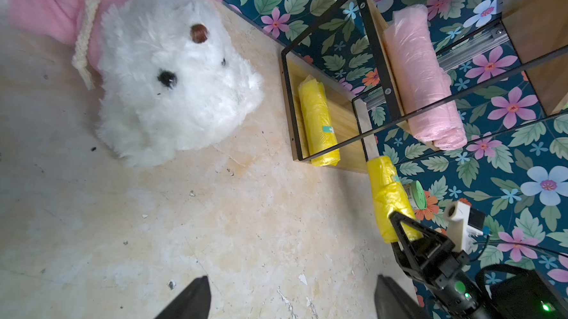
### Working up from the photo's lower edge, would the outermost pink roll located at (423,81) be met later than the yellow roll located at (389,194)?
Yes

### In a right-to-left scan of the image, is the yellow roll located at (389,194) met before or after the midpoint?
Before

